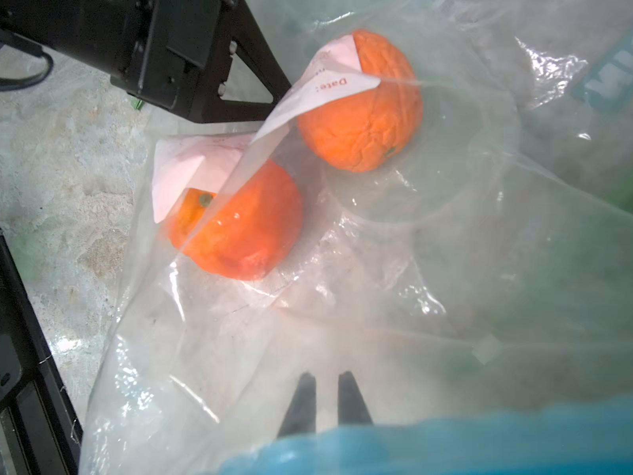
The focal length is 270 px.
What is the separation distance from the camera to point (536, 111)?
0.526 ft

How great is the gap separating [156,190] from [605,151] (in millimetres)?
251

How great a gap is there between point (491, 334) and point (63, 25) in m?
0.234

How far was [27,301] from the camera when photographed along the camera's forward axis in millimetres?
236

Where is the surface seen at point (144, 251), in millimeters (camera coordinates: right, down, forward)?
(-138, 10, 216)

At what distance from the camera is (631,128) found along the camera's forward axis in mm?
147

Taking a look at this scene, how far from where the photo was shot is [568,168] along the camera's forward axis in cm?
15.1

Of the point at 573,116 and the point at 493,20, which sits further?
the point at 493,20

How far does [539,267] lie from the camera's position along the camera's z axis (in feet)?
0.472

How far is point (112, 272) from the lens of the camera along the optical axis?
0.220 m

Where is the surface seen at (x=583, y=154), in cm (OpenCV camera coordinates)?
(15.4, -4.4, 15.1)

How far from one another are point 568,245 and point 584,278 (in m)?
0.017

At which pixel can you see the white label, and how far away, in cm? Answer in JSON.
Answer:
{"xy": [196, 173], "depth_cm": 13.5}

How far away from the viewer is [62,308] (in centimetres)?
22.6

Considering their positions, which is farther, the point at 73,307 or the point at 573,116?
the point at 73,307

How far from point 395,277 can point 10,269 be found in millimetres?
338

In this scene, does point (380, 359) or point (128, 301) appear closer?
point (380, 359)

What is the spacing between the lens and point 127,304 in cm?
20.9
